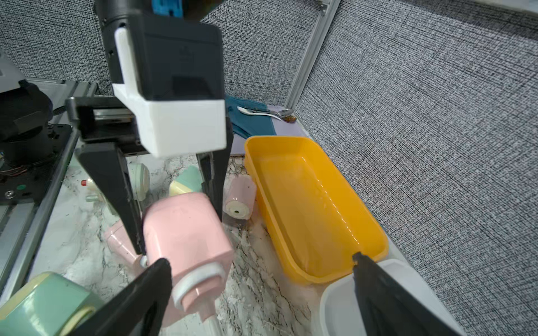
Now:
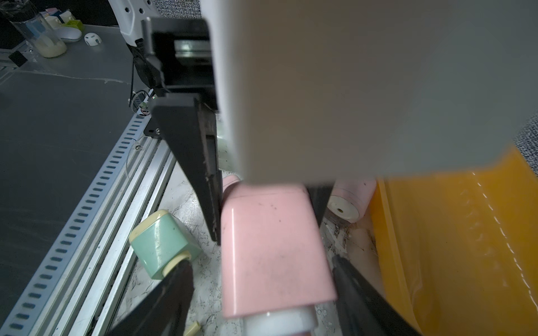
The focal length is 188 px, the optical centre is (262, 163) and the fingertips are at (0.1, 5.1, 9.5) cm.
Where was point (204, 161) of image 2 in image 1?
[125, 187]
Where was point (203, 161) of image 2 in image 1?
[124, 187]
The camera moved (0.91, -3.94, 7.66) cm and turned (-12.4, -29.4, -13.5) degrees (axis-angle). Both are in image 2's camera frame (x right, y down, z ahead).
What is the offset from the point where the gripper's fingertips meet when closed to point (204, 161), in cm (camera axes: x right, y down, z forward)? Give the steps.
Same point in image 1: (125, 187)
Lens distortion: small
Without the rotation = (125, 187) rotated by (12.4, 29.4, 13.5) degrees = (242, 128)
Disparity in x = 242 - 204 = 38 px
Pixels from centre = 242 - 262 = -20 px
Depth = (focal length * move right - pixels from centre * move ahead) / disparity = (188 * 0.91 - (-20) * 7.66) / 38 = (171.08 - (-153.2)) / 38 = 324.28 / 38 = 8.5 cm
Right of the camera = (x - centre x) * depth / focal length = (204 - 262) * 8.5 / 188 = -2.6 cm
Down from the camera = (y - centre y) * depth / focal length = (161 - 163) * 8.5 / 188 = -0.1 cm
From the fingertips = (right, down, depth) - fingertips = (-2.6, -0.1, 8.5) - (0.1, 5.1, 9.5) = (-2.7, -5.2, -1.0) cm
Is that point where the fingertips would close? no
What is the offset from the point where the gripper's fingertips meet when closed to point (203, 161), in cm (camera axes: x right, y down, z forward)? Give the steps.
Same point in image 1: (124, 187)
Lens distortion: small
Without the rotation = (124, 187) rotated by (12.4, 29.4, 13.5) degrees = (241, 128)
Disparity in x = 241 - 203 = 38 px
Pixels from centre = 241 - 262 = -21 px
Depth = (focal length * move right - pixels from centre * move ahead) / disparity = (188 * 0.91 - (-21) * 7.66) / 38 = (171.08 - (-160.86)) / 38 = 331.94 / 38 = 8.7 cm
Right of the camera = (x - centre x) * depth / focal length = (203 - 262) * 8.7 / 188 = -2.7 cm
Down from the camera = (y - centre y) * depth / focal length = (161 - 163) * 8.7 / 188 = -0.1 cm
From the fingertips = (right, down, depth) - fingertips = (-2.7, -0.1, 8.7) - (0.1, 5.1, 9.5) = (-2.8, -5.2, -0.8) cm
Is that point where the fingertips would close? no
